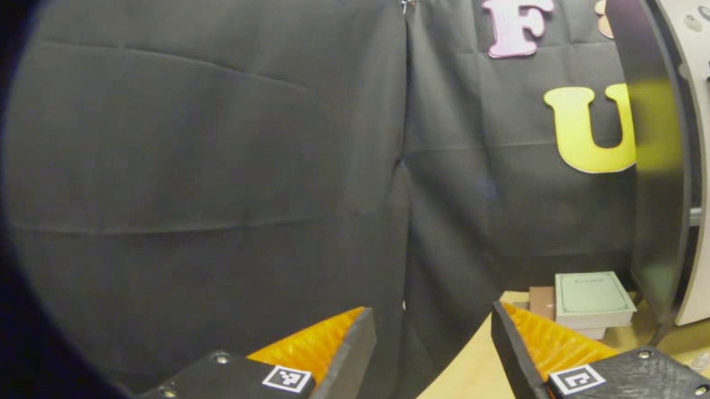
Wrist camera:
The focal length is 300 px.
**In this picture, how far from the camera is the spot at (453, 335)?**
about 42.3 inches

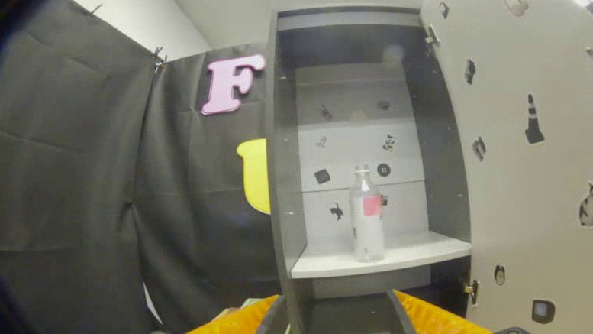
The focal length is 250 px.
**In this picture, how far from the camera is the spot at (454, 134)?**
about 17.3 inches

